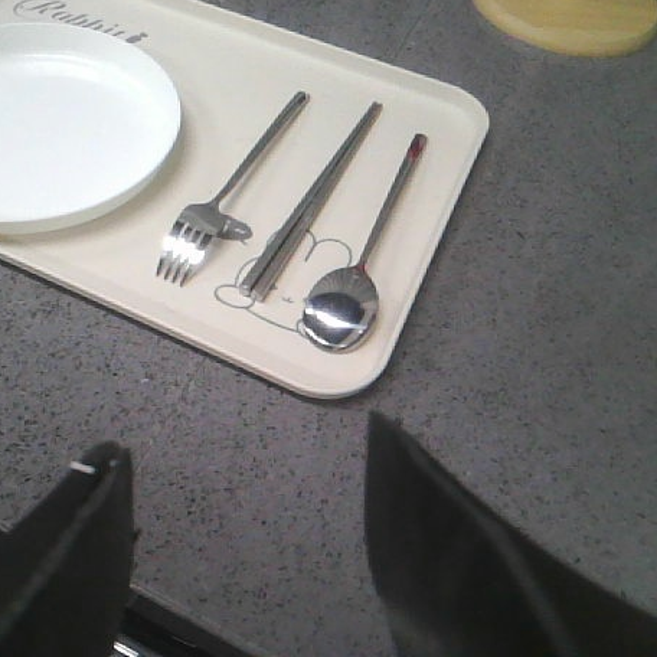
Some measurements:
What planar nudge makes the fingers point straight at the plate located at x=20, y=127?
140 millimeters left and 13 millimeters up in the gripper's frame.
How far is the plate located at x=20, y=127 from me, looking through this camera?
I'd say 439 millimeters.
does the fork located at x=200, y=224 fall within 390 millimeters of gripper tips
Answer yes or no.
Yes.
How far to go forward till I'm level with the tray located at x=235, y=66?
About 421 millimeters.
Does the spoon located at x=340, y=307 appear on the right-hand side relative to the gripper? Answer yes or no.
Yes.
How far to the left or right of where the gripper is pointing is the tray located at x=235, y=66?
Approximately 9 millimeters left.
Gripper vs the tray located at x=235, y=66 in the camera picture: move up or move down to point straight at it?
Move the hand up.
